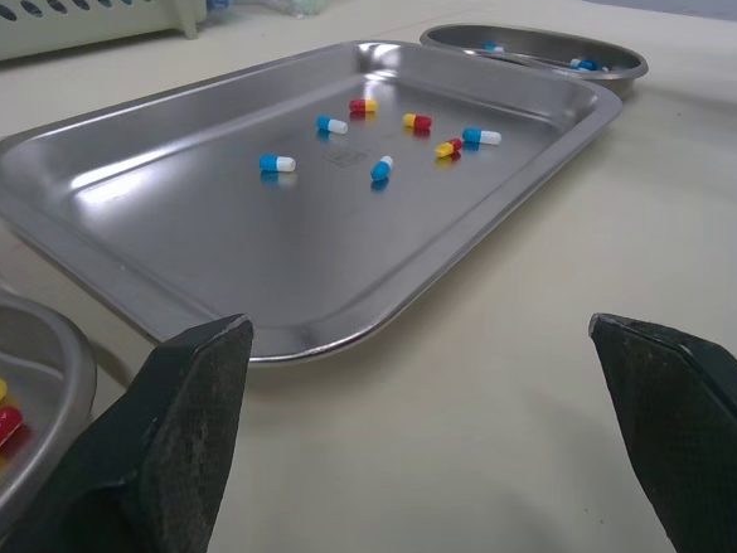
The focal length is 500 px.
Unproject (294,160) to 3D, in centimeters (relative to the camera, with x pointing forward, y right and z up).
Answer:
(26.2, -3.8, 6.0)

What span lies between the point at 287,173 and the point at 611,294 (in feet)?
0.54

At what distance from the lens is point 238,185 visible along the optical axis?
24.8 centimetres

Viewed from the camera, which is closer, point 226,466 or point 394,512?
point 226,466

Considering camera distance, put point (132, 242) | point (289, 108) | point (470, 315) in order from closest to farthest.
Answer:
point (470, 315) → point (132, 242) → point (289, 108)

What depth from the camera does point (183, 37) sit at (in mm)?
486

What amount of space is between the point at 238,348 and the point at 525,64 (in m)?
0.33

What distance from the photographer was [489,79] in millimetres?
348

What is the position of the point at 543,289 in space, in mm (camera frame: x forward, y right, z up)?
(185, 66, -5)

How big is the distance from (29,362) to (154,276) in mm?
52

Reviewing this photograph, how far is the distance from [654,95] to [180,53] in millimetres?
390

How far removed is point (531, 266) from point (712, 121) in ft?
0.75

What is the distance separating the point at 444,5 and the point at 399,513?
66.2 centimetres

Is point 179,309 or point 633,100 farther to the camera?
point 633,100

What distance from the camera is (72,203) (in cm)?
23.2

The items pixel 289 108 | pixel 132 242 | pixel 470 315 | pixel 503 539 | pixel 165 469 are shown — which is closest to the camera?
pixel 165 469

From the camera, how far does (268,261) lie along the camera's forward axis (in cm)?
19.7

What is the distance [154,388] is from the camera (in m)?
0.07

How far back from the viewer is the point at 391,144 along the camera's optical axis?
0.954 feet

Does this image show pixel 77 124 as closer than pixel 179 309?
No

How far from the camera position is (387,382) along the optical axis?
15.0 centimetres

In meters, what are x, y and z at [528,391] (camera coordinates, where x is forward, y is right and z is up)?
(0.147, 0.048, -0.034)

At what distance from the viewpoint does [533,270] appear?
19.5 cm
